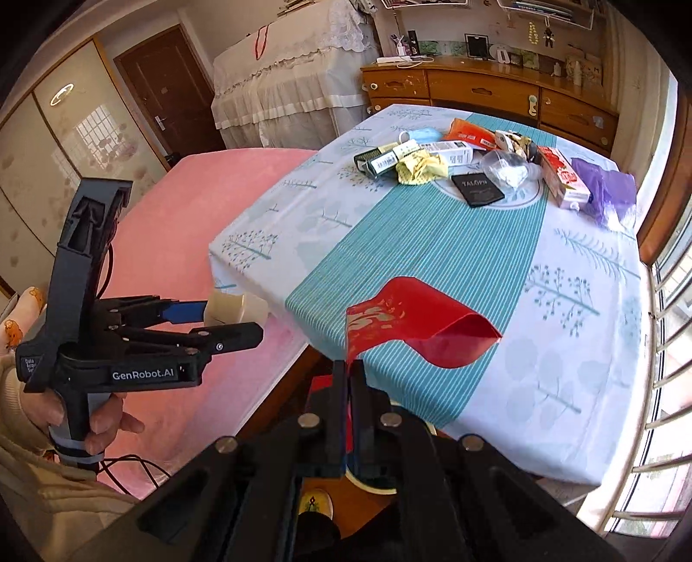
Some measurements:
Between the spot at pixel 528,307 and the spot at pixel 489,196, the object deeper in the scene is the spot at pixel 489,196.
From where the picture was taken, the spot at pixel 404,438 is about 7cm away.
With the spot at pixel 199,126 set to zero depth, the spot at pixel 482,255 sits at -200cm.
